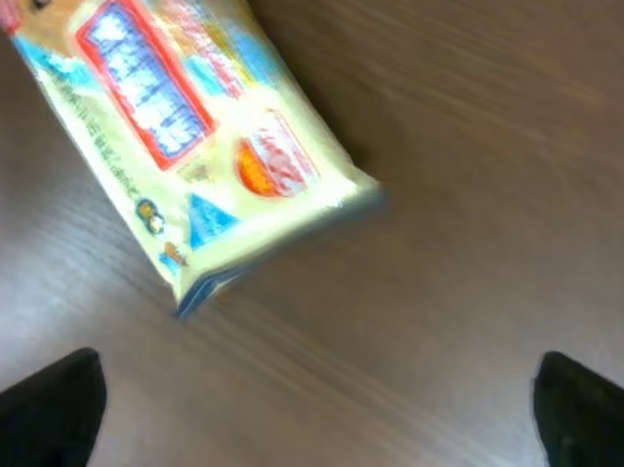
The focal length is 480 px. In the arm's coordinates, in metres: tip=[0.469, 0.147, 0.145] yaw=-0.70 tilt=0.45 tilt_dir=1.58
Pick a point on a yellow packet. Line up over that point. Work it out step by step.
Yellow packet: at (219, 159)
Going straight down, the gripper lands at: (410, 244)
Error right in the image ~ -0.089 m
Error up in the image ~ 0.042 m
Image right, in the arm's axes = (cos(yaw), sin(yaw)) = (cos(-0.70), sin(-0.70)) = (0.765, -0.644)
Image up, in the arm's axes = (-sin(yaw), cos(yaw)) = (0.644, 0.765)
Move = error right * image right + error up * image up = -0.089 * (0.765, -0.644) + 0.042 * (0.644, 0.765) = (-0.041, 0.089) m
Target = tip + move = (0.469, 0.147) + (-0.041, 0.089) = (0.428, 0.236) m
Length of the move = sqrt((-0.041)**2 + 0.089**2) = 0.098 m
Lined up before moving (within 0.02 m)? 0.098 >= 0.02, so no
